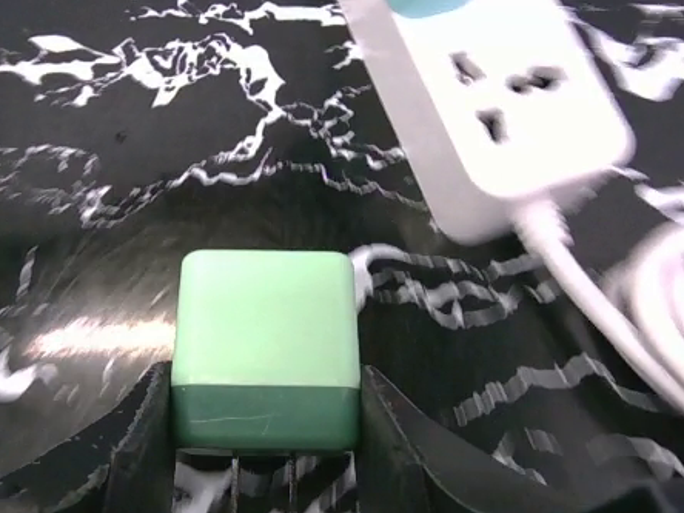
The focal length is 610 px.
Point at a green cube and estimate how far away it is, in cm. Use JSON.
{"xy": [265, 358], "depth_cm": 12.6}
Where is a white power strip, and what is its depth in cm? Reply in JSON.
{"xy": [506, 117], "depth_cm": 16.5}
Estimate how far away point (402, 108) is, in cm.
18.6
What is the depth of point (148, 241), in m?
0.183
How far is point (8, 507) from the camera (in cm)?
6.7
